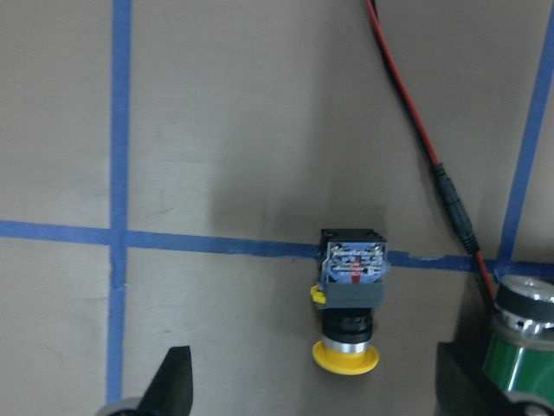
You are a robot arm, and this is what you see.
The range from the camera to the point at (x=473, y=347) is 26.8 centimeters.
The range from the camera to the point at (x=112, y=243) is 23.7 centimeters.
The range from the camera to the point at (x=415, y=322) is 26.2 centimeters.
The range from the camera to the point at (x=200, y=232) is 24.0 centimeters.
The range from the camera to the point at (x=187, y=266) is 24.3 centimeters.
